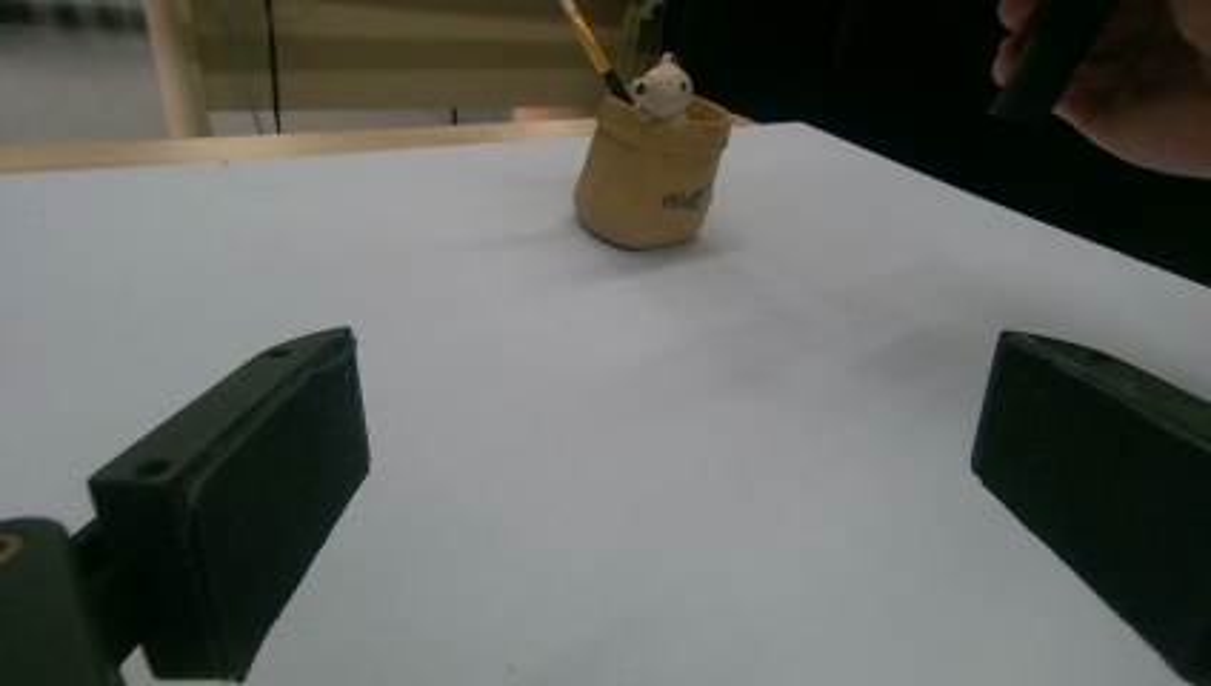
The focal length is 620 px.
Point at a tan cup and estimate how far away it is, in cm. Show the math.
Location: (644, 187)
Edges: (627, 246), (666, 120)
Apparent span = √((666 − 627)² + (246 − 120)²) = 132 px
True span ≈ 7.2 cm
Depth = focal length × true span ÷ apparent span = 620 × 7.2 ÷ 132 = 33.8 cm
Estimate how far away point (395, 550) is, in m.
0.18
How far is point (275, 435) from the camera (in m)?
0.07
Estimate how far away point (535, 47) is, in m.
1.74
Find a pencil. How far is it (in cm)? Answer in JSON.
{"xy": [595, 52], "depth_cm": 33.3}
